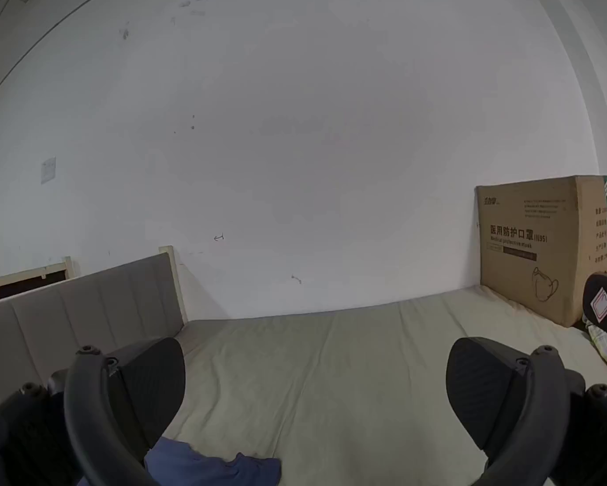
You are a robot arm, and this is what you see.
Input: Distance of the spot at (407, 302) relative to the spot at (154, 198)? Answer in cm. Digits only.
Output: 130.2
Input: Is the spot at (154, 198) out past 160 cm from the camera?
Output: nope
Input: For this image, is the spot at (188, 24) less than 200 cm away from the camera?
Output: yep
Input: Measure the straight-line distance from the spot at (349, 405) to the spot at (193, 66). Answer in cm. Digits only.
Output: 152.1
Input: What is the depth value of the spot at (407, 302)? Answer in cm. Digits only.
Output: 105.3
